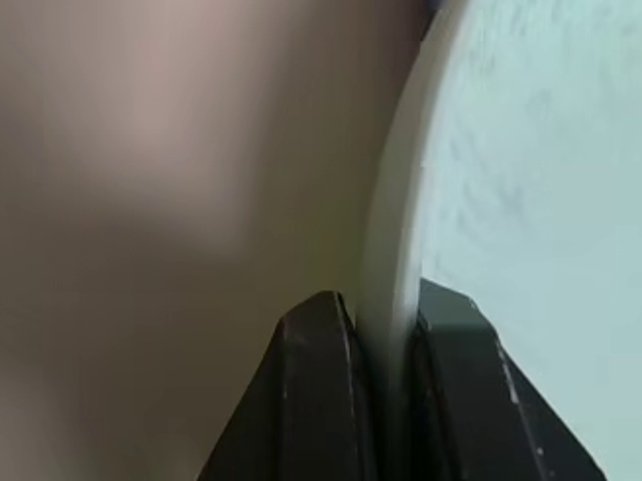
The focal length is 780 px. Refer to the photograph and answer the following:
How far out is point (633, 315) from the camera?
14.6 centimetres

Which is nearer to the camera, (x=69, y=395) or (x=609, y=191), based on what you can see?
(x=69, y=395)

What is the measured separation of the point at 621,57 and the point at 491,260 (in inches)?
2.22

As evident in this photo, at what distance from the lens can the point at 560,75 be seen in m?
0.138

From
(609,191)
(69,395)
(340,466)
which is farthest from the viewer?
(609,191)

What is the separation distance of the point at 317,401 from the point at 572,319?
77 millimetres

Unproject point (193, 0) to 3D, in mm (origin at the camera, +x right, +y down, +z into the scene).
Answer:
(-22, -40, 131)

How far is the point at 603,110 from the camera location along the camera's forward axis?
0.147 meters

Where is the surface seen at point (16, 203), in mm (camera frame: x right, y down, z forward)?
(-41, -5, 104)

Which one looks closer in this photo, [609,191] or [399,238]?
[399,238]

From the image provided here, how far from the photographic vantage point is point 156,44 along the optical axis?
0.407ft

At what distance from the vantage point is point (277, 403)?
71mm

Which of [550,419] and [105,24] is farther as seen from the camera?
[105,24]

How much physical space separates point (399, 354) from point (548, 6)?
8.2 centimetres

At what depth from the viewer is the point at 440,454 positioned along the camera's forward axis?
0.067 meters

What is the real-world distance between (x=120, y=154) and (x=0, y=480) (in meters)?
0.049

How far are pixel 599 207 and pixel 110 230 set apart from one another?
8.7cm

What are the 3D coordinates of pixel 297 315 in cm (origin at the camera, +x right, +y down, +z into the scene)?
(-0.3, 0.8, 8.2)

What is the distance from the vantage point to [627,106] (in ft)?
0.499

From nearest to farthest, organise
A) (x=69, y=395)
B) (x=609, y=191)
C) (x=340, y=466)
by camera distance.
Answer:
(x=340, y=466) → (x=69, y=395) → (x=609, y=191)

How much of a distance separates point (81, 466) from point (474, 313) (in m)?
0.058

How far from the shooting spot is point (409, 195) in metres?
0.082

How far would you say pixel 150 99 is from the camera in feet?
0.398
